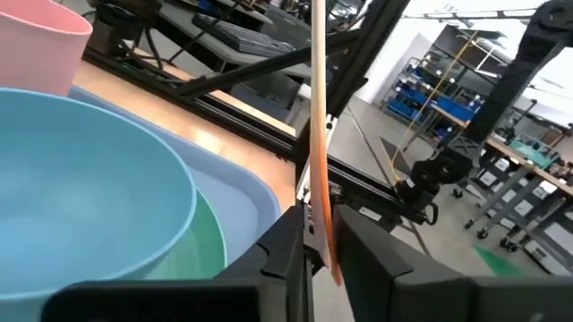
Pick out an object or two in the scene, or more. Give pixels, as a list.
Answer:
- thin orange utensil [319, 134]

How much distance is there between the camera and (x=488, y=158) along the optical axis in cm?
424.2

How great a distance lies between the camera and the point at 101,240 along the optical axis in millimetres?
200

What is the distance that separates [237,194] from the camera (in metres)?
0.353

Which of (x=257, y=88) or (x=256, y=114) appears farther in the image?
(x=257, y=88)

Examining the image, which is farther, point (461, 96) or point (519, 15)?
point (461, 96)

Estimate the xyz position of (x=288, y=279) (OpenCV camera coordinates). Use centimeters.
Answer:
(0.0, 2.4, 6.0)

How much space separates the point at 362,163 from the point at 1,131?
3.573 metres

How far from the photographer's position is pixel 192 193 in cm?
18.3

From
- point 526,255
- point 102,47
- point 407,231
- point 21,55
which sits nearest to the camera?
point 21,55

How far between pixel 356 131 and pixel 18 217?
16.186 ft

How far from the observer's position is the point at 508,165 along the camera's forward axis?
391.2 centimetres

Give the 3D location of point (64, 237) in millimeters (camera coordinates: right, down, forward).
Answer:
(-151, 50, 193)

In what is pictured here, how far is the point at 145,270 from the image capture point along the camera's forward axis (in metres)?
0.133

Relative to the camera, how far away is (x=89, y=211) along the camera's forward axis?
0.201 metres

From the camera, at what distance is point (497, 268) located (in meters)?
3.030

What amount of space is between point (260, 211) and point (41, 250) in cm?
20.2

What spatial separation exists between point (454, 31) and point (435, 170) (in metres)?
5.828
